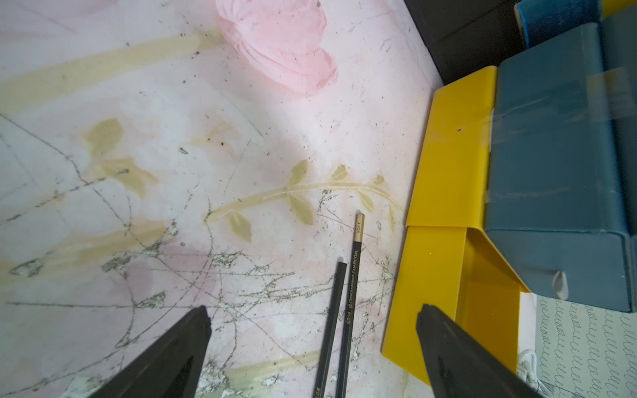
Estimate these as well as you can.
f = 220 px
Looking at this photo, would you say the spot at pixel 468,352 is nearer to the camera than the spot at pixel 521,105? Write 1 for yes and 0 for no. 1
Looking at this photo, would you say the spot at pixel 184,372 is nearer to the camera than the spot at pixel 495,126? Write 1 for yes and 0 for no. 1
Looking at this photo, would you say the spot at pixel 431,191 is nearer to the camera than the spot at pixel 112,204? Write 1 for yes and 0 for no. 0
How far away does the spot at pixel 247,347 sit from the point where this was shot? 14.3 cm.
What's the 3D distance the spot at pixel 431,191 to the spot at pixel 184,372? 25.0 cm.
